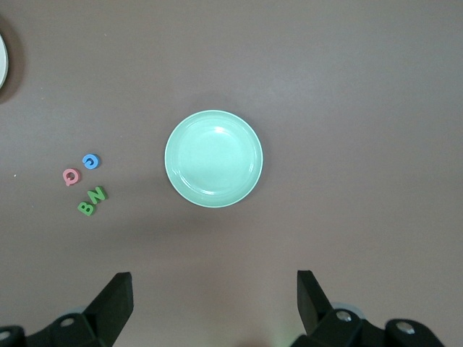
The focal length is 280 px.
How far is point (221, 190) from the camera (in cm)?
59.8
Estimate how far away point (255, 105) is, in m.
0.572
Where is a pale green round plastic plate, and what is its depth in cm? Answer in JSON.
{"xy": [214, 158], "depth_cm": 58.7}
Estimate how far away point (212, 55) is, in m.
0.557
